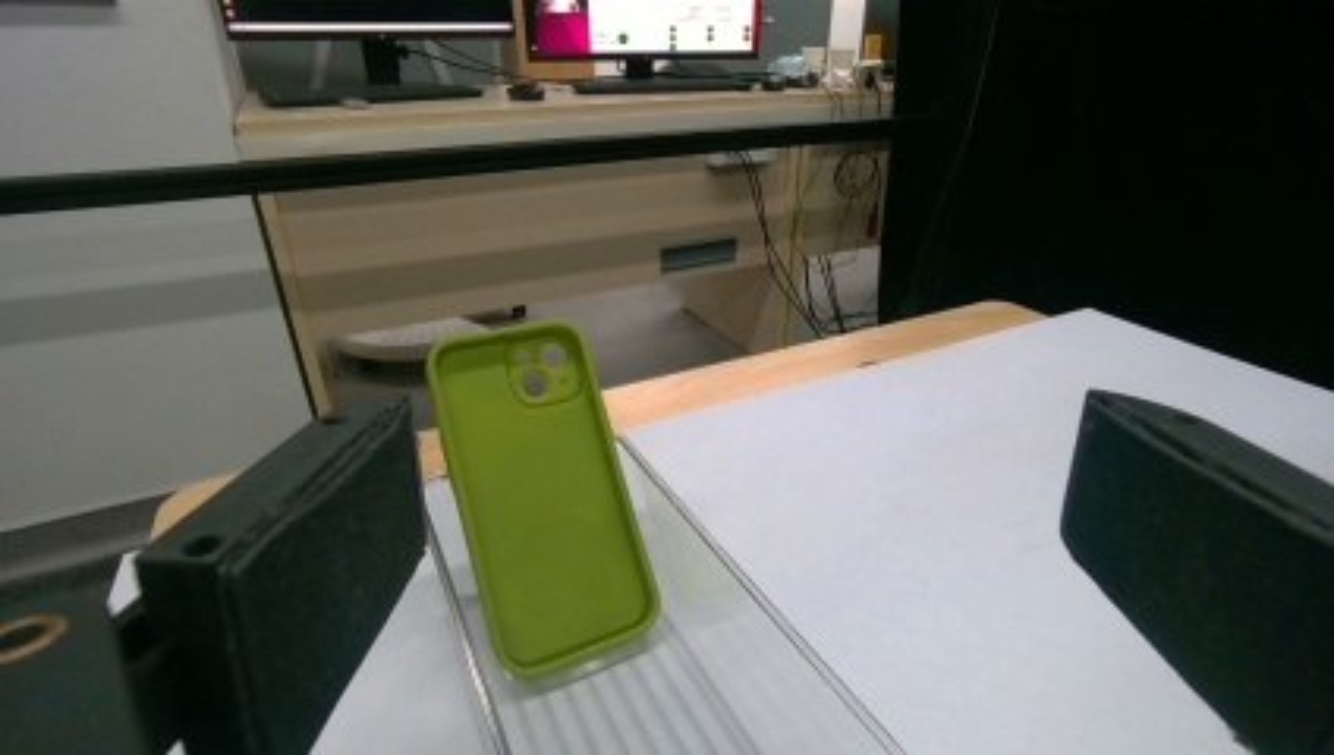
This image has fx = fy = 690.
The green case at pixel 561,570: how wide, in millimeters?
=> About 76mm.
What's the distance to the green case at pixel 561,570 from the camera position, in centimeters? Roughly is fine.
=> About 31cm.
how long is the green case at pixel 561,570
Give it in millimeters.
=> About 154mm.
